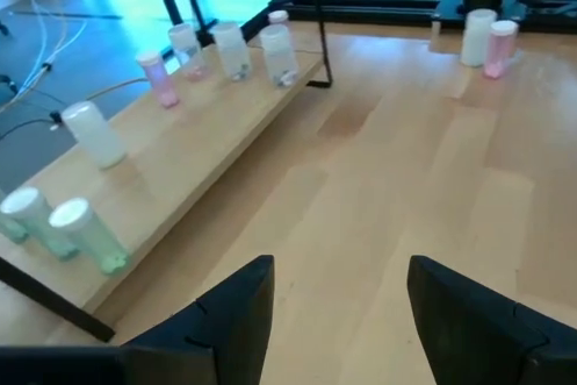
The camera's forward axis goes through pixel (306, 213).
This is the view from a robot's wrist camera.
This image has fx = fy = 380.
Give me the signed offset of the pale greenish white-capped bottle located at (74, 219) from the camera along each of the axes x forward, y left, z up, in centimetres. (25.1, 15.6, -0.4)
